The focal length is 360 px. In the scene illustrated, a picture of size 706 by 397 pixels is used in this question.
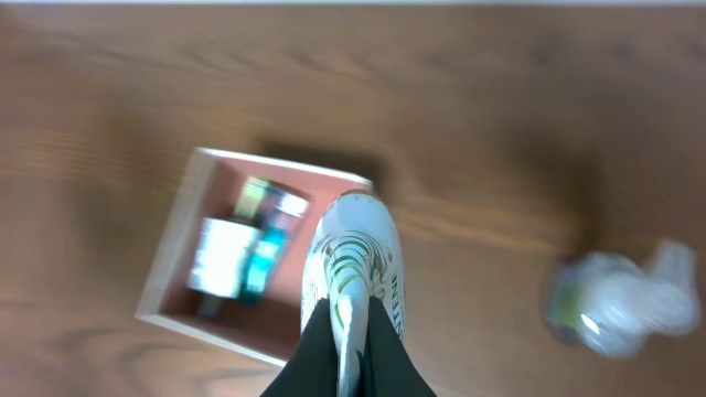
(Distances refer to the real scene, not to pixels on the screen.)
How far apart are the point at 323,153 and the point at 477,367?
311mm

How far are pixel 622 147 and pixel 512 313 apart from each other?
232mm

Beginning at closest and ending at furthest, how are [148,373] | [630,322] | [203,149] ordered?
[630,322]
[148,373]
[203,149]

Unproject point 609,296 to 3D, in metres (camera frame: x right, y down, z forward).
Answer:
(0.191, 0.073, 0.261)

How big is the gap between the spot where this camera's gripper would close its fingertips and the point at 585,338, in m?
0.283

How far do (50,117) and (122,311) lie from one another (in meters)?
0.377

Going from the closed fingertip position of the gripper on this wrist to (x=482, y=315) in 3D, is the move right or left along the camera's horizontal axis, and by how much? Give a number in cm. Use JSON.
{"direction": "right", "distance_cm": 14.5}

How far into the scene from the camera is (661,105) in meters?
0.415

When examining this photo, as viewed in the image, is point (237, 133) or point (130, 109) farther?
point (130, 109)

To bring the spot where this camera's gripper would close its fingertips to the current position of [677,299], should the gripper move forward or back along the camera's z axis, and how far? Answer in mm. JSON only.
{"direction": "forward", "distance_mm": 126}

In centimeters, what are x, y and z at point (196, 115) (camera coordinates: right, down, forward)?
(-23.2, -12.4, 54.1)

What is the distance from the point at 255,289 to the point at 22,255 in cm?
38.9

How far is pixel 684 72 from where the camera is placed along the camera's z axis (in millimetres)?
421

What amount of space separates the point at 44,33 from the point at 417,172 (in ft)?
2.449

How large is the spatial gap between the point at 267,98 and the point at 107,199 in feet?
0.924

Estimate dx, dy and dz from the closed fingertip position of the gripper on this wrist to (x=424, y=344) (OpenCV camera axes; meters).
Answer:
(0.082, 0.127, 0.296)

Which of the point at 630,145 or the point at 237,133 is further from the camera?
the point at 237,133

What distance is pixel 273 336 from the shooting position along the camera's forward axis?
421mm

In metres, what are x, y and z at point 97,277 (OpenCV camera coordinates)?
(-0.351, 0.112, 0.494)

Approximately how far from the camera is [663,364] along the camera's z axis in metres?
0.345

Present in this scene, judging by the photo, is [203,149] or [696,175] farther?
[203,149]

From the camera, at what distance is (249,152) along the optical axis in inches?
19.82

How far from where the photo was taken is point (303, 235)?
0.449 metres

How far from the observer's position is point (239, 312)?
1.434ft

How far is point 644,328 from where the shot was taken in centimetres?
24.9

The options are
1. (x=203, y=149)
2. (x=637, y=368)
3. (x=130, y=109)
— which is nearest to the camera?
(x=637, y=368)

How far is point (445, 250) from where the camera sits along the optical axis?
0.415 m
